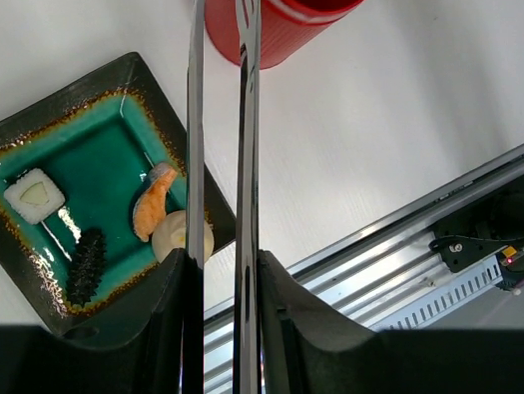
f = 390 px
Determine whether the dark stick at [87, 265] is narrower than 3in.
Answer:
yes
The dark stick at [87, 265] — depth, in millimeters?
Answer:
approx. 359mm
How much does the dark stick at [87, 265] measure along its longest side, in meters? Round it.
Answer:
approx. 0.07m
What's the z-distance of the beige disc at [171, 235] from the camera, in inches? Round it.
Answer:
approx. 14in
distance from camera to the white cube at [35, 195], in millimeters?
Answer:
approx. 340mm
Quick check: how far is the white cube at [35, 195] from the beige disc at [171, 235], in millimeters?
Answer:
approx. 124mm
